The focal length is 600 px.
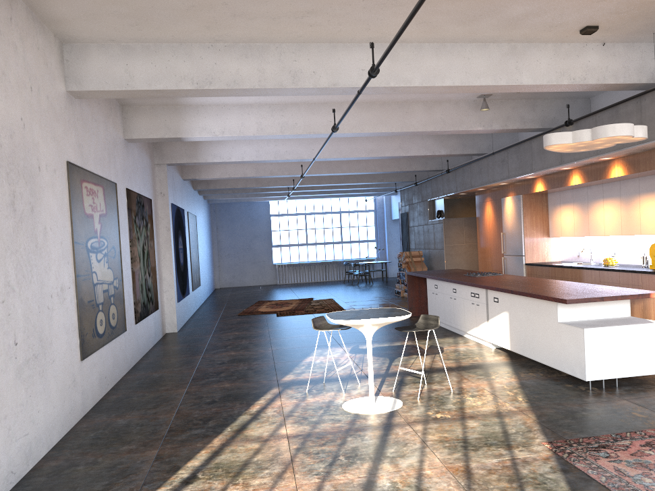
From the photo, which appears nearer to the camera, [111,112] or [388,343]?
[111,112]

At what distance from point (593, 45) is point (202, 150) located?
7.79 m

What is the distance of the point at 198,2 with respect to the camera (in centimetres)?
562

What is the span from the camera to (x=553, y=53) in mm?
7245

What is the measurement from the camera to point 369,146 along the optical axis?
42.2 ft

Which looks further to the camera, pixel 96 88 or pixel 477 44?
pixel 477 44

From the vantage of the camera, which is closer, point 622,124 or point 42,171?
point 42,171

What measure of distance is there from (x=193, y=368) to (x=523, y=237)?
7103 mm

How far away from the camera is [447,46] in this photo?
23.2 ft

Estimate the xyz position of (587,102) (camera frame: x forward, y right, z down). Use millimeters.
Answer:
(10402, 4559, -2517)

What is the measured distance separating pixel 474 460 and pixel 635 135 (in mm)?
4110

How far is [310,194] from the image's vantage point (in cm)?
2229

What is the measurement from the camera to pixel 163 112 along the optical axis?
9.52m

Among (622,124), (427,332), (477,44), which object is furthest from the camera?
(427,332)

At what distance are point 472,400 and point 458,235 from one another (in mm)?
9970

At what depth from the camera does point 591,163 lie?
30.8 ft

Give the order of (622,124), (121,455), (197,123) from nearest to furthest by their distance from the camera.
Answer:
(121,455)
(622,124)
(197,123)

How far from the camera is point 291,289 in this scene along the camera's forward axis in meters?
22.5

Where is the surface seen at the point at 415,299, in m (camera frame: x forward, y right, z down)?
(12.73, 1.90, 1.17)

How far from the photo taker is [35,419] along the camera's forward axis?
5.04 meters

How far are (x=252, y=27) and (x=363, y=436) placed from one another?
4.23 metres

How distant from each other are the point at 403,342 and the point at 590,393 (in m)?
3.89

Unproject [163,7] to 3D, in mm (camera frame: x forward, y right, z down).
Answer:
(5712, -1530, -2218)
